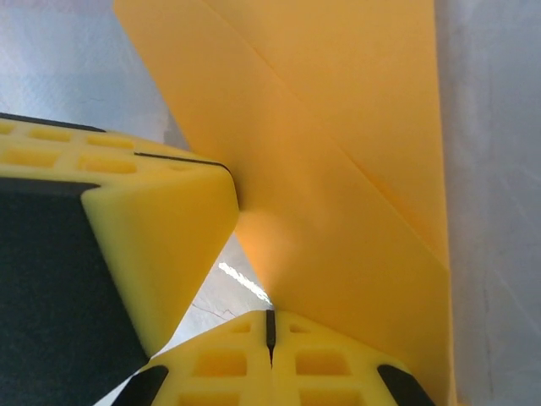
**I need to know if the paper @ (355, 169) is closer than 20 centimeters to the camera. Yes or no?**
yes

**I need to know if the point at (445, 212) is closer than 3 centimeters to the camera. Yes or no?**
no

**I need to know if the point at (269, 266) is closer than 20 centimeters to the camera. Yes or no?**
yes

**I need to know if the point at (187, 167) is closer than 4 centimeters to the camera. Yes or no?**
no

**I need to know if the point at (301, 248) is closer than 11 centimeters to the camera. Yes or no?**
yes

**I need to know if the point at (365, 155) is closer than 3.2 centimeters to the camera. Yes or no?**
no

